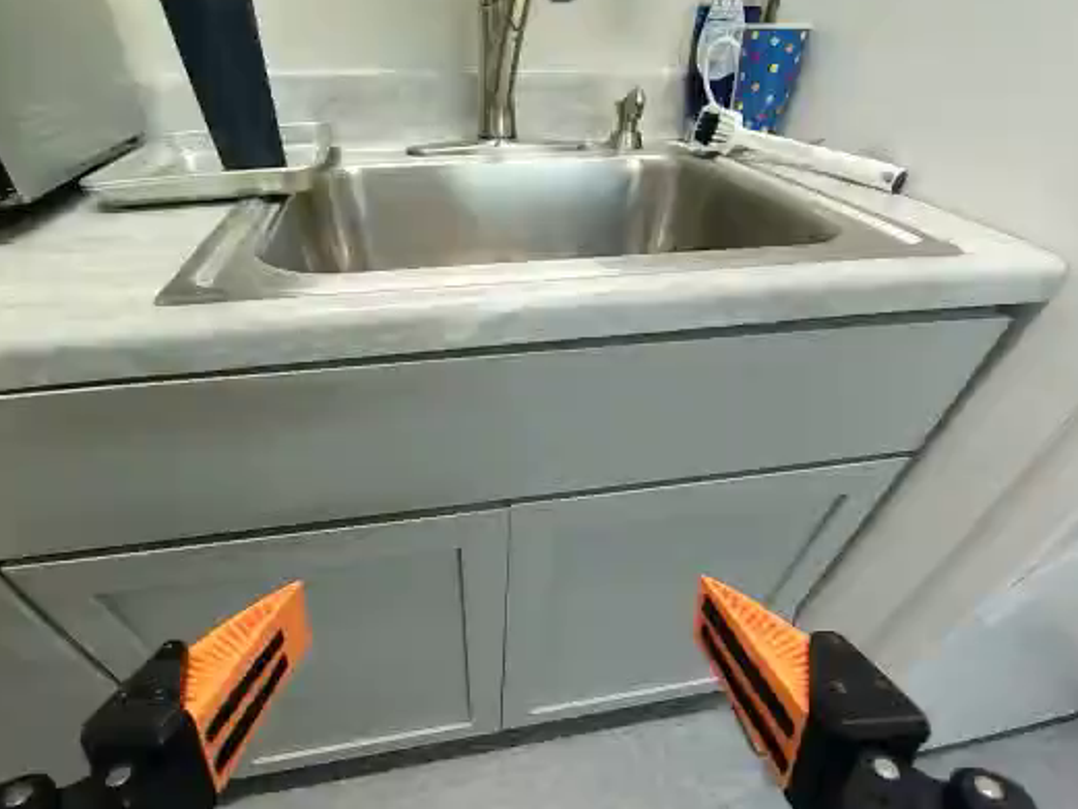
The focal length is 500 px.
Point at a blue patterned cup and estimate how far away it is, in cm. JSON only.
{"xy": [768, 73], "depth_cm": 65.3}
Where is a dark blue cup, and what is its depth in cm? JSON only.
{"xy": [224, 79], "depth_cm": 50.6}
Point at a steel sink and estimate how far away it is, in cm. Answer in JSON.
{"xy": [520, 218], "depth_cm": 74.2}
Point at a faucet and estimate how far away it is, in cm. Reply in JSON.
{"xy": [503, 58], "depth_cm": 62.4}
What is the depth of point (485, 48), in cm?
64.1
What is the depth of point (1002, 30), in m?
0.437
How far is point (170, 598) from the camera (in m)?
0.504
